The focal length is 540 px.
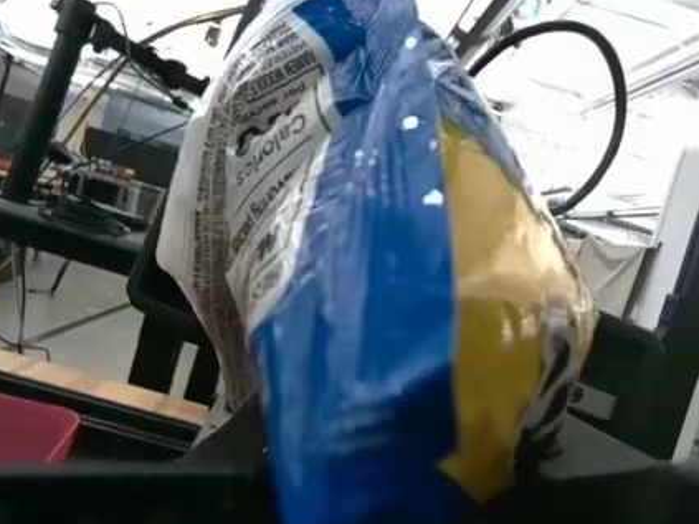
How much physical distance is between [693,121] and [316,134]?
14.731 feet

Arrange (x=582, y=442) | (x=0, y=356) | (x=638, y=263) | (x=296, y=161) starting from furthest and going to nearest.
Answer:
(x=638, y=263) → (x=0, y=356) → (x=296, y=161) → (x=582, y=442)

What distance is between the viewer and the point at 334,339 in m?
0.061

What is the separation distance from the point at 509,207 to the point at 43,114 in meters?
1.103

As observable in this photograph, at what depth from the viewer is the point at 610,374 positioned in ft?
0.666

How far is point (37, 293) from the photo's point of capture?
143.49 inches

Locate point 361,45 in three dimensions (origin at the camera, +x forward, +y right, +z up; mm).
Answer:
(90, 2, 36)

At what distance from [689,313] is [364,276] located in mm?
578

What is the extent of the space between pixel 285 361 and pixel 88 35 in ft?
3.633

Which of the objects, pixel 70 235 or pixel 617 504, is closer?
pixel 617 504

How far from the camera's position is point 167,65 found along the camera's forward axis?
1061 mm

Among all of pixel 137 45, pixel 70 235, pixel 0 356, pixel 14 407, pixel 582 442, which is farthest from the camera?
pixel 137 45

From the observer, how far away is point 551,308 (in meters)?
0.063

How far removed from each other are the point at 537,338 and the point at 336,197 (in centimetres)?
3.1

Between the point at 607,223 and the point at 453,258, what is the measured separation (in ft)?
15.675

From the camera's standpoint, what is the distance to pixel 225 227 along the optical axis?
0.097 m

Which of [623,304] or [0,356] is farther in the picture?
[623,304]

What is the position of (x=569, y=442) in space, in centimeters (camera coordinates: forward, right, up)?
(6.4, 2.6, -2.1)

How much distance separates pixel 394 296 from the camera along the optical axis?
6.0 cm

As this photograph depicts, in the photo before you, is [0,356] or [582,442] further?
[0,356]

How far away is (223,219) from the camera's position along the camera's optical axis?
0.097 meters

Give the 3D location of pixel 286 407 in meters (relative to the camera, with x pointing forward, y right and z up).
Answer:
(0.060, -0.007, -0.016)

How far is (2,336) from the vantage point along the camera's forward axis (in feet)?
9.404
